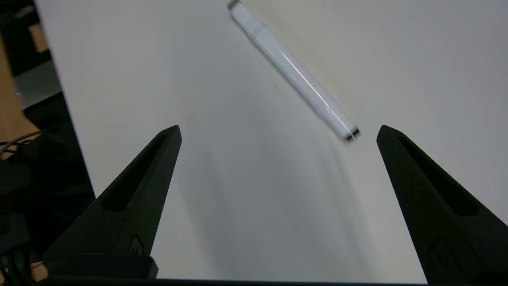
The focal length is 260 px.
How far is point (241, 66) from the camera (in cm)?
23.8
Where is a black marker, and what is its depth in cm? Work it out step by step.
Location: (292, 69)
Opposite edges: (284, 77), (299, 63)
Size in pixels = sqrt((299 - 284)**2 + (77 - 63)**2) = 21 px
Physical size ~ 1.7 cm
Depth = focal length * physical size / size in pixels = 260 * 1.7 / 21 = 21.0 cm
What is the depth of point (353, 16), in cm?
23.5
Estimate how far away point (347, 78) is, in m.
0.228
